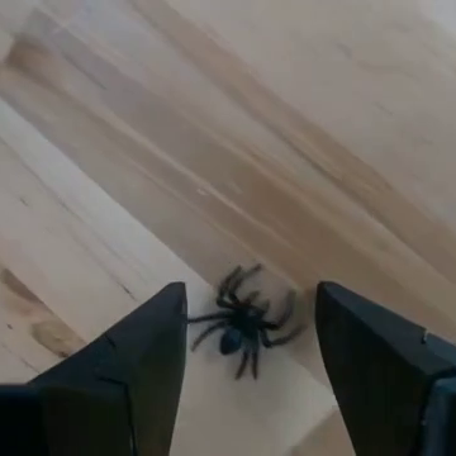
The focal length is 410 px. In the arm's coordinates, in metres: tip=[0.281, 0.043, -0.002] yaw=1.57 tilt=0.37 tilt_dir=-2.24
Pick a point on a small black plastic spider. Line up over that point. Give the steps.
Small black plastic spider: at (241, 322)
Going straight down, the gripper lands at: (263, 289)
Offset right in the image: about -0.006 m
Offset up in the image: about -0.011 m
Image right, in the arm's axes = (cos(yaw), sin(yaw)) = (cos(1.57), sin(1.57)) = (0.001, 1.000)
Image up, in the arm's axes = (-sin(yaw), cos(yaw)) = (-1.000, 0.001)
Move = offset right * image right + offset up * image up = -0.006 * (0.001, 1.000) + (-0.011) * (-1.000, 0.001) = (0.011, -0.006) m
New position = tip + move = (0.281, 0.043) + (0.011, -0.006) = (0.292, 0.037) m
Length of the move = sqrt(0.011^2 + (-0.006)^2) = 0.013 m
Lined up before moving (within 0.02 m)? 0.013 < 0.02, so yes
